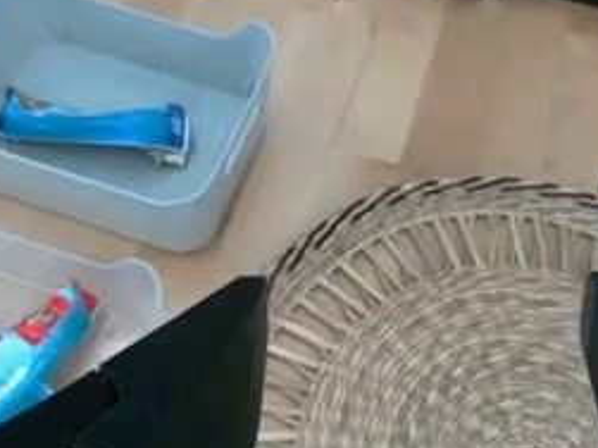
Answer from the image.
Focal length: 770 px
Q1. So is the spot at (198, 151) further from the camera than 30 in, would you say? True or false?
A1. false

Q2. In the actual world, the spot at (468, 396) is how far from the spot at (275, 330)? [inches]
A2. 4.7 in or so.

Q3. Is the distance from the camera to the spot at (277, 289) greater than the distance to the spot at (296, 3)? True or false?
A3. false

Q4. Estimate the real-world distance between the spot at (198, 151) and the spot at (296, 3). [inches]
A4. My estimate is 6.0 in.

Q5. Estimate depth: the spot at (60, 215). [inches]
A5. 19.7 in, roughly.

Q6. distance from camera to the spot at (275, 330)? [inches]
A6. Depth: 18.3 in.

